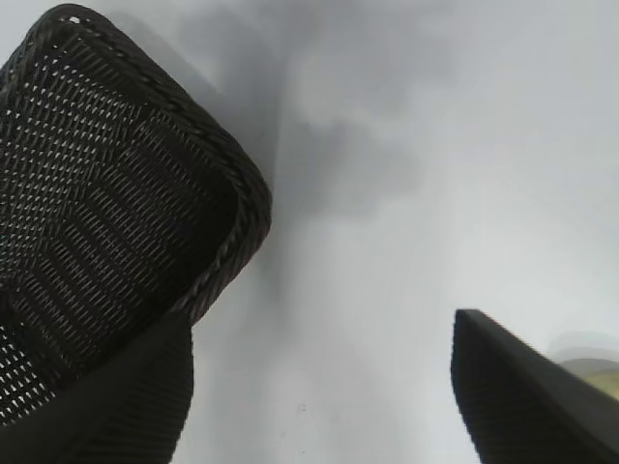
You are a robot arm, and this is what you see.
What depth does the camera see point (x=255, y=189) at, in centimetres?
Approximately 27.2 centimetres.
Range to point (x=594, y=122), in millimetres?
Approximately 288 millimetres.
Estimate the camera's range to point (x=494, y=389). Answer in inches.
Approximately 3.7 inches.
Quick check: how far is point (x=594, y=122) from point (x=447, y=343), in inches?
Approximately 6.1 inches.
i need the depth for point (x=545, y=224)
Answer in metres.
Approximately 0.291 metres.
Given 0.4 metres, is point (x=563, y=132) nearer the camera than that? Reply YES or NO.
YES.
